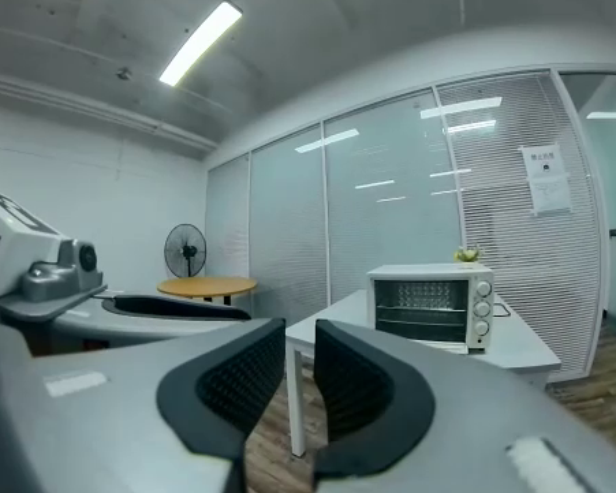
[request] What's the distance to the point at (299, 86) from the camera position?
[reply] 2.00 m.
[request] What's the distance to the point at (306, 280) from the camera position?
[reply] 2.04 m.
[request] What's the distance to the point at (331, 60) from the camera position?
[reply] 1.74 m.
[request] What's the distance to the point at (425, 92) from the camera position?
[reply] 1.28 m.
[request] What's the distance to the point at (368, 223) from the camera position?
[reply] 1.66 m.
[request] What's the distance to the point at (155, 256) from the camera position?
[reply] 2.59 m.
[request] Is the point at (364, 133) less than 3.2 m away from where the picture was taken? Answer yes or no.
[reply] Yes.
